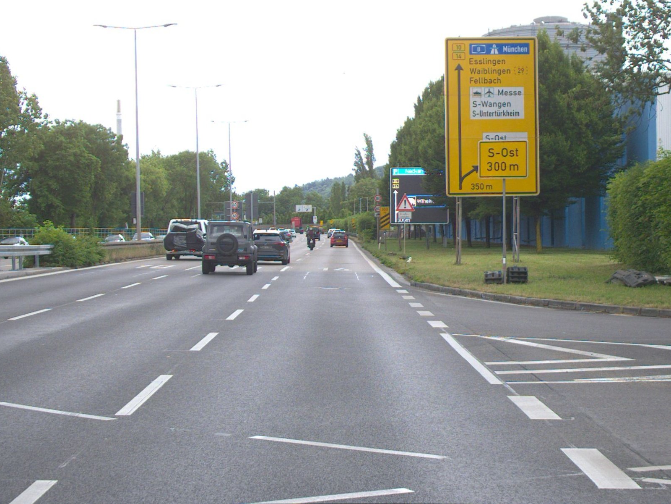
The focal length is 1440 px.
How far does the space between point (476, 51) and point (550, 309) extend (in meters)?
24.5

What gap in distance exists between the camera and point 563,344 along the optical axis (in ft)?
62.7

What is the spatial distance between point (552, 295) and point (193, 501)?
21.6m

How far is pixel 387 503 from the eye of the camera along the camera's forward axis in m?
8.21

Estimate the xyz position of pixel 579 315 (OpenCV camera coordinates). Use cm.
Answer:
(433, 112, 2545)

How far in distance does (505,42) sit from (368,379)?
121 ft

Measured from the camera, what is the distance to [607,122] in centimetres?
7013

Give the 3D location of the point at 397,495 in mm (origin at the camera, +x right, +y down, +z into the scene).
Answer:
(369, 1434, 8525)

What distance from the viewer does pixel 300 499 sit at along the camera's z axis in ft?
27.5

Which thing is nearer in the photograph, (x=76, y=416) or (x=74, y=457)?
(x=74, y=457)

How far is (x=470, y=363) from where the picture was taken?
16.4 metres

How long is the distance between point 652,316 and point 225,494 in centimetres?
1788

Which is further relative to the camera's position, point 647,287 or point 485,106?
point 485,106

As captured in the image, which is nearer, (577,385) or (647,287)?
(577,385)

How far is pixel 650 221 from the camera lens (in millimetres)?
38674

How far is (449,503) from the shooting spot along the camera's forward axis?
823 centimetres

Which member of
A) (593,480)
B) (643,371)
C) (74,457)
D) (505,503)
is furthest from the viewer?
(643,371)

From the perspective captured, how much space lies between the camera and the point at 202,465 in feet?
31.0

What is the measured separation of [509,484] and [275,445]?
204 centimetres

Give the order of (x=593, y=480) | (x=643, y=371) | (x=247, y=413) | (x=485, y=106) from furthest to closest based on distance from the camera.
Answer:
(x=485, y=106) → (x=643, y=371) → (x=247, y=413) → (x=593, y=480)

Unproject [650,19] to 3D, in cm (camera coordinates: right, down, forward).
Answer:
(884, -646, 4020)

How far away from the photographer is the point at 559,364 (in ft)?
53.5

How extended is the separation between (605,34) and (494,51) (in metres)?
10.1
